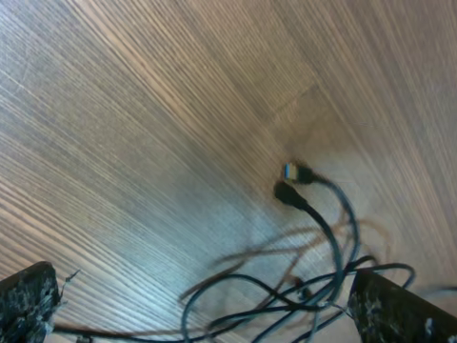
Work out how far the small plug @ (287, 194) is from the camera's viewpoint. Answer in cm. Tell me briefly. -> It's 28.8 cm away.
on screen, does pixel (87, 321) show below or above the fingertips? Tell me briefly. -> Pixel (87, 321) appears below the fingertips in the picture.
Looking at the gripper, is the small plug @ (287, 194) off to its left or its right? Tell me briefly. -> I'm going with right.
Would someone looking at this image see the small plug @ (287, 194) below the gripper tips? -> No.
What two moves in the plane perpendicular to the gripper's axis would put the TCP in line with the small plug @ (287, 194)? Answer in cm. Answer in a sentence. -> Move the gripper 7.4 cm to the right and 7.3 cm down.
